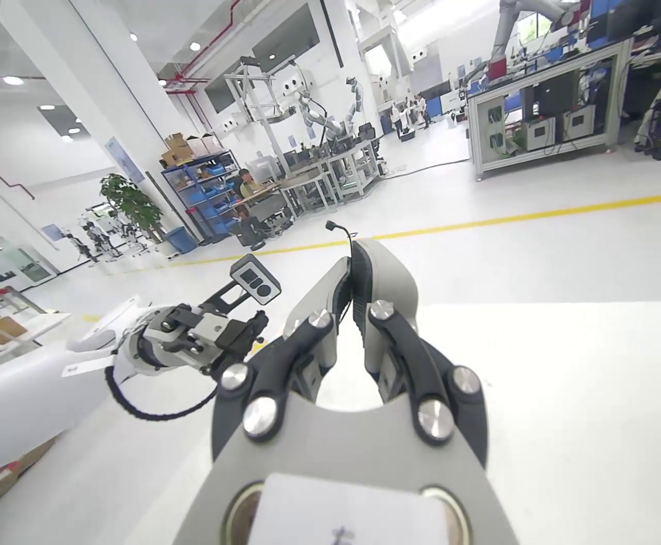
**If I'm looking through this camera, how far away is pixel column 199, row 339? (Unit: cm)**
19.7

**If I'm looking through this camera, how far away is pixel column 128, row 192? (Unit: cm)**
420.1

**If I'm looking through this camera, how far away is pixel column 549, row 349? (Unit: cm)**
38.4

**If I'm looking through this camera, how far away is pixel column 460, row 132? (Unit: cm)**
530.5

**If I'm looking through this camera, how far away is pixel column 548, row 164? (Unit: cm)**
250.2

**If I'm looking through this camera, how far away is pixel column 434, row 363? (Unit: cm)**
6.8

